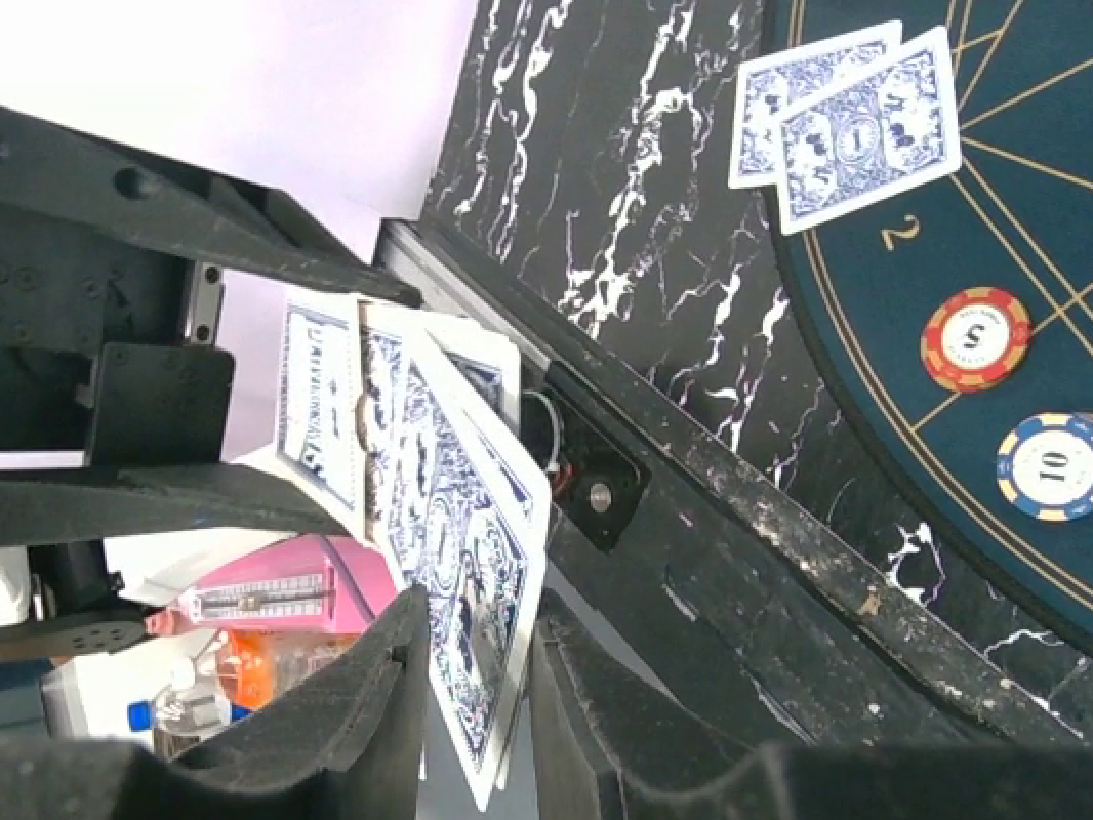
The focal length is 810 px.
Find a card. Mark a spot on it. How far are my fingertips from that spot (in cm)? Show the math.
Where the fingertips would meet: pixel (476, 607), depth ≈ 14.9 cm
Card: pixel (874, 134), depth ≈ 37.0 cm
Ahead = object depth - fingertip depth = 37.0 - 14.9 = 22.1 cm
Right of the fingertips ≈ 18.3 cm
Down from the fingertips ≈ -19.0 cm
Straight-line distance = √(ahead² + right² + down²) = √(22.1² + 18.3² + (-19.0)²) = 34.4 cm
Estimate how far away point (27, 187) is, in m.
0.199
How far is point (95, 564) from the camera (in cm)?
52.3
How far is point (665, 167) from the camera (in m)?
0.483
